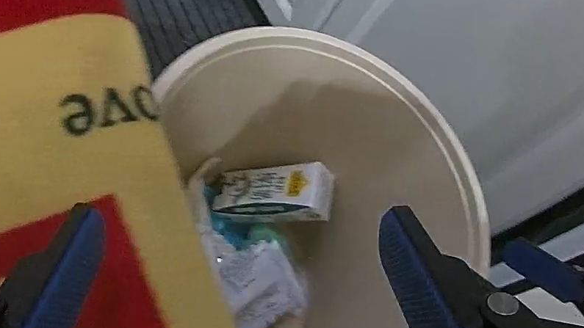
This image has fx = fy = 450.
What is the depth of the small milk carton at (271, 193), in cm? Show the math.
True size: about 5.4 cm
Edges: (271, 167), (273, 222)
Size in pixels = sqrt((273 - 271)^2 + (222 - 167)^2) = 55 px
Depth = focal length * true size / size in pixels = 450 * 5.4 / 55 = 44.2 cm
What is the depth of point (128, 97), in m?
0.18
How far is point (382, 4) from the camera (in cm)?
66.1
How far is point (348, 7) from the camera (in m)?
0.73
